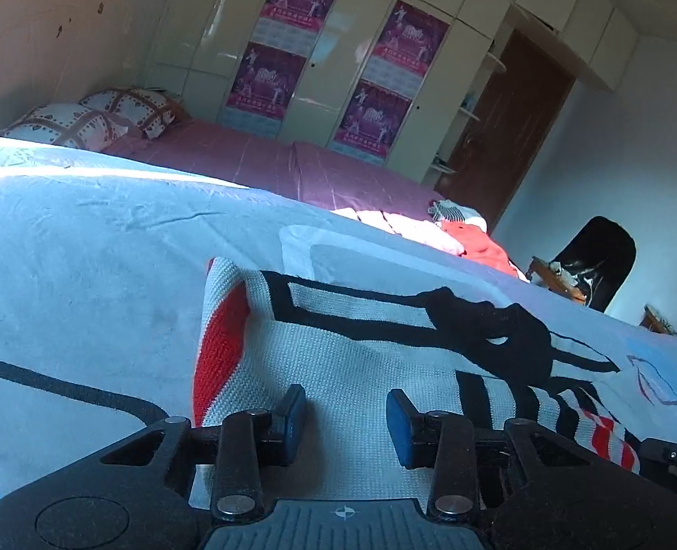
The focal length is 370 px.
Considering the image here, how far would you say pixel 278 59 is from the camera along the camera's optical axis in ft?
6.728

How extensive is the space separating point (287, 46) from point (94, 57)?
4.095 ft

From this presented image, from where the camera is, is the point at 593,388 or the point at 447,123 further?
the point at 447,123

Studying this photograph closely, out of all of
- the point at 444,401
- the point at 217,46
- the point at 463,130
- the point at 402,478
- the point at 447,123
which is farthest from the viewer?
the point at 463,130

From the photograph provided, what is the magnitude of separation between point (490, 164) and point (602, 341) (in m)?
3.220

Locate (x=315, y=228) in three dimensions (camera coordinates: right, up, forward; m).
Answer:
(-0.019, 0.039, 0.312)

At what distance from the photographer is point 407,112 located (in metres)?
2.380

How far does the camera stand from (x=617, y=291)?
2.205 metres

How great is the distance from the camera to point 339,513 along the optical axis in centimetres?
5.7

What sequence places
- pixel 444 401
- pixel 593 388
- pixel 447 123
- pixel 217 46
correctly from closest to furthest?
pixel 444 401 → pixel 593 388 → pixel 217 46 → pixel 447 123

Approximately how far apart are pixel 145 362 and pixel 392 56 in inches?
99.57

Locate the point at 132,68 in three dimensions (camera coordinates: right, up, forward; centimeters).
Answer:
(-116.5, 120.3, 163.9)

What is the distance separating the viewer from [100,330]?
143 mm

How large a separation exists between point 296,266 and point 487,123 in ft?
10.955

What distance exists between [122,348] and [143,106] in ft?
4.897

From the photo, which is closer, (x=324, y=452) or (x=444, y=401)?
(x=324, y=452)

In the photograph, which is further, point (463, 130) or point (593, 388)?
point (463, 130)

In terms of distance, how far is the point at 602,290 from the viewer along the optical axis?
222.1 centimetres

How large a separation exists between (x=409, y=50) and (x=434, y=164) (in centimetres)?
96.6

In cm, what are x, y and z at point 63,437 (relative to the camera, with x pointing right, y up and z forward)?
(-9.9, -5.5, 9.6)

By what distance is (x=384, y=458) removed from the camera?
12.5cm

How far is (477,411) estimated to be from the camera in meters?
0.176

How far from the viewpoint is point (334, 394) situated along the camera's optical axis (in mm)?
155
